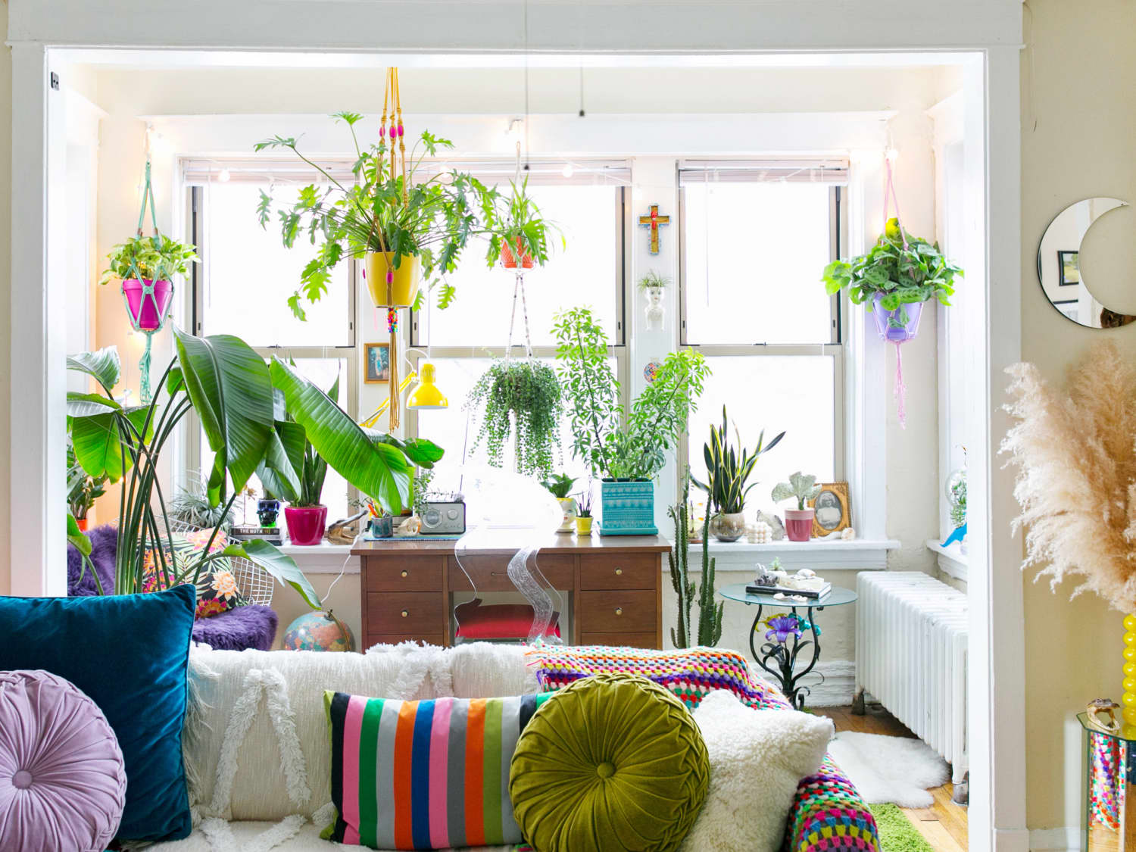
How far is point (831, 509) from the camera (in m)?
4.31
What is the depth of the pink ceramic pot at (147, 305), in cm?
386.7
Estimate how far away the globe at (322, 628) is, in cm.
383.0
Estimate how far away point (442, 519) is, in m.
3.85
